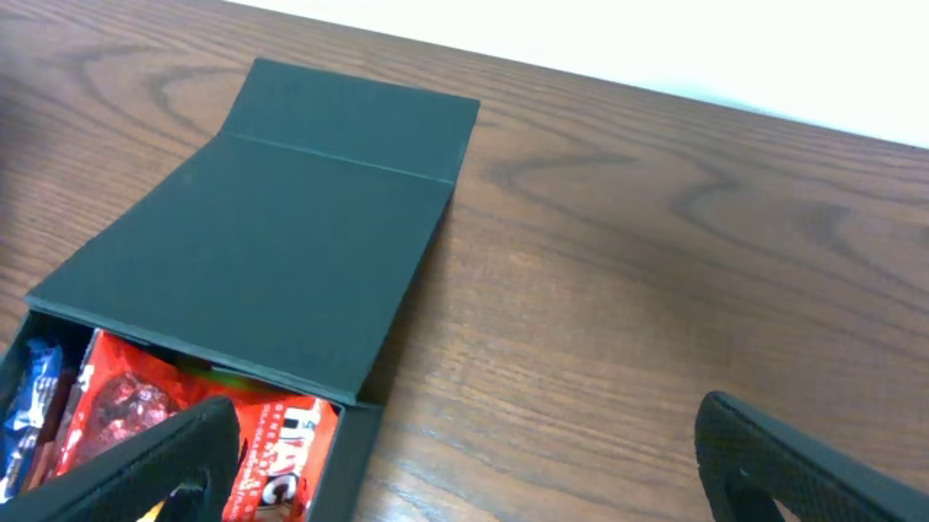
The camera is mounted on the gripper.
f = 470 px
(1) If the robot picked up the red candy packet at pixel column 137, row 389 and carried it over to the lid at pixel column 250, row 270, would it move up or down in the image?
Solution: up
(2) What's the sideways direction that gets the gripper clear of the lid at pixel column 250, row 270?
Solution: right
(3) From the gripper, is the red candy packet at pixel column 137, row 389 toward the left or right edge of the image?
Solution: left
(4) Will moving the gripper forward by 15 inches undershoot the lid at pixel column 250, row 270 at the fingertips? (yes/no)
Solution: no
